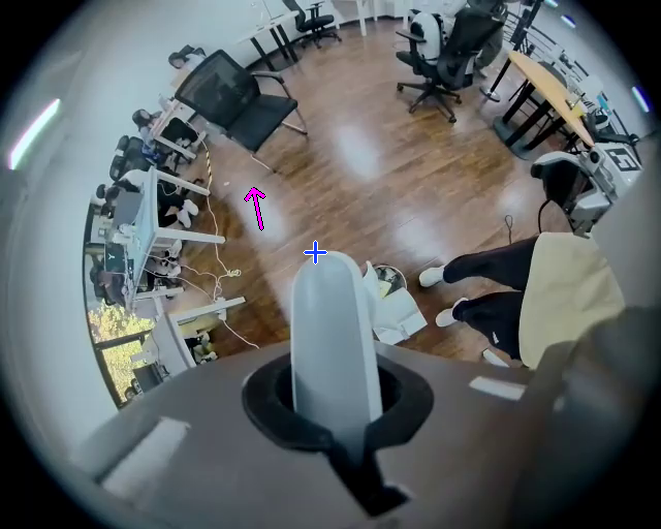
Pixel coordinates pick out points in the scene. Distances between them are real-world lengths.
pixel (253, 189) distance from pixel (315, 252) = 88.9 centimeters
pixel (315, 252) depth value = 118.5 centimeters
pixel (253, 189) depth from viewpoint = 132.7 centimeters
